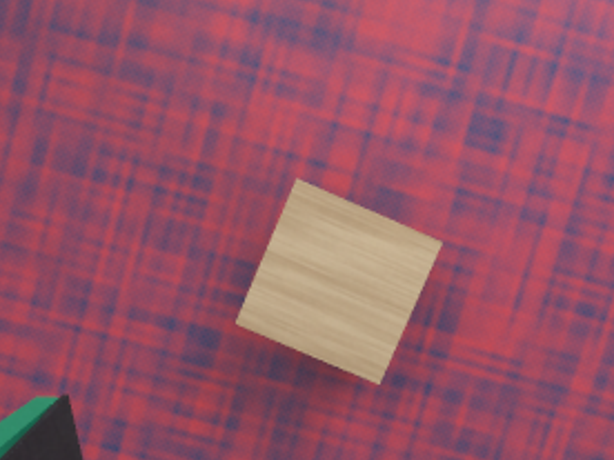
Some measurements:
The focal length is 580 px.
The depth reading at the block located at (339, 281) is 17.9 centimeters.
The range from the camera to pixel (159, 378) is 23.7 centimeters.
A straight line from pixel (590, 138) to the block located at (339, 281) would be 11.8 centimeters long.
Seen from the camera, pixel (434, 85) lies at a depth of 22.2 centimeters.
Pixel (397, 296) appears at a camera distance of 17.8 centimeters.
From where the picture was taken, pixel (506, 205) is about 22.0 centimeters away.
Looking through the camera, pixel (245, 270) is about 23.2 centimeters away.
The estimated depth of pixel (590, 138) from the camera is 21.6 centimeters.
